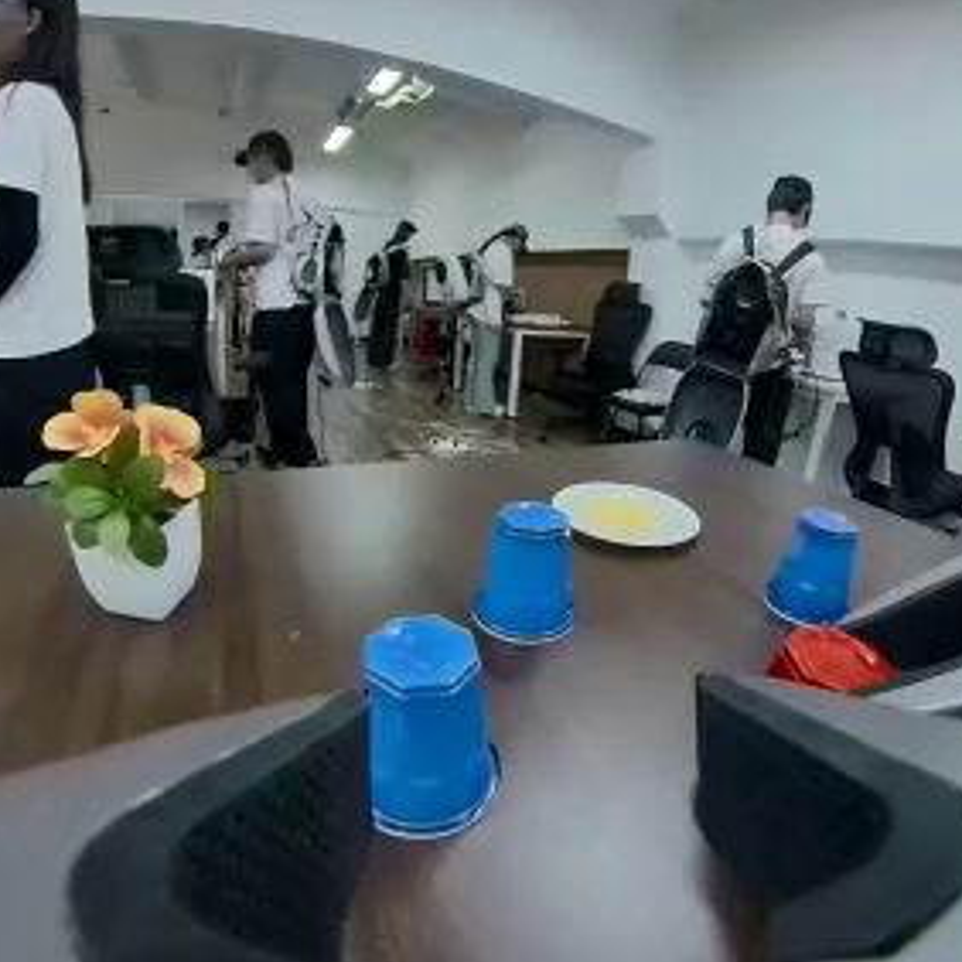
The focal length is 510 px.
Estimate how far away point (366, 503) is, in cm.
51.1
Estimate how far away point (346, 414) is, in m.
3.609
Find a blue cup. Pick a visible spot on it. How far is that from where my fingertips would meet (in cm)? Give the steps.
Where the fingertips would meet: at (560, 664), depth ≈ 11.0 cm
Blue cup: at (523, 602), depth ≈ 32.3 cm
Forward = object depth - fingertip depth = 32.3 - 11.0 = 21.3 cm
Right of the fingertips ≈ -0.9 cm
Down from the fingertips ≈ 6.0 cm
Total distance = sqrt(forward^2 + right^2 + down^2) = sqrt(21.3^2 + (-0.9)^2 + 6.0^2) = 22.1 cm
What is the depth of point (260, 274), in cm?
205.3
